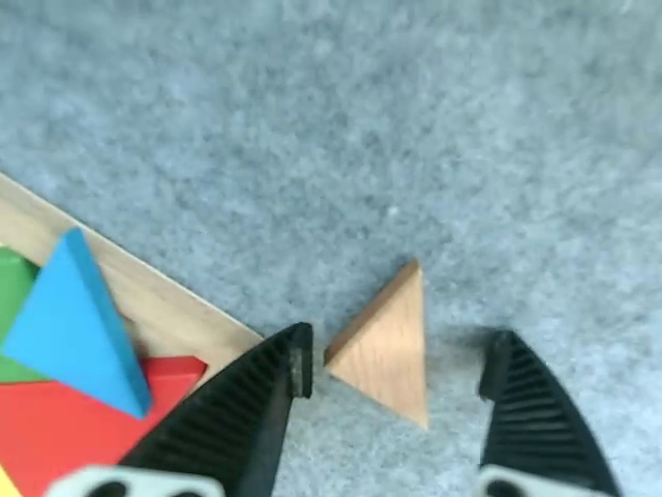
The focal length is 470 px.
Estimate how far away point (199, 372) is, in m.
0.120
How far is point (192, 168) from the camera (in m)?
0.104
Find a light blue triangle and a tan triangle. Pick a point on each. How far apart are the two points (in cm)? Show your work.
Light blue triangle: at (67, 333), depth ~ 10.5 cm
Tan triangle: at (375, 356), depth ~ 11.2 cm
Difference across the image ~ 7.0 cm
Depth difference = 11.2 - 10.5 = 0.7 cm
Distance = sqrt(difference across the image**2 + depth difference**2) = sqrt(7.0**2 + 0.7**2) = 7.0 cm
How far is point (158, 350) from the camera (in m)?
0.122
